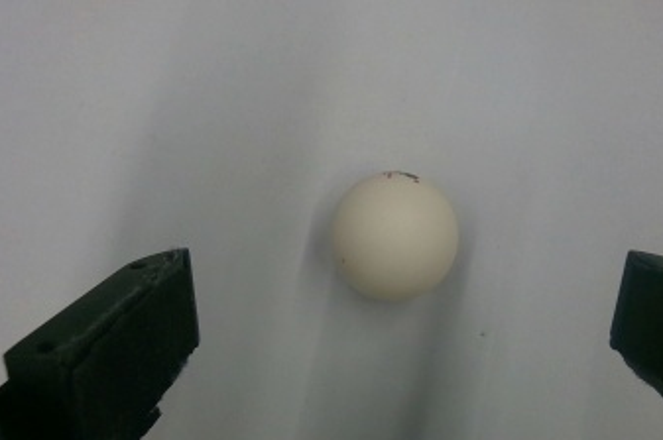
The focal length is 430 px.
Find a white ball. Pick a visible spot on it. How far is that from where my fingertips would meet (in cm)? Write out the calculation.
Where the fingertips would meet: at (402, 264), depth ≈ 11.4 cm
White ball: at (396, 226), depth ≈ 12.0 cm
Ahead = object depth − fingertip depth = 12.0 − 11.4 = 0.6 cm
Right of the fingertips ≈ -0.1 cm
Down from the fingertips ≈ -1.0 cm
Straight-line distance = √(ahead² + right² + down²) = √(0.6² + (-0.1)² + (-1.0)²) = 1.2 cm
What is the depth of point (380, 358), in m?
0.152
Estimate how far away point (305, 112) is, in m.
0.168
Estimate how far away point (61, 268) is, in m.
0.167
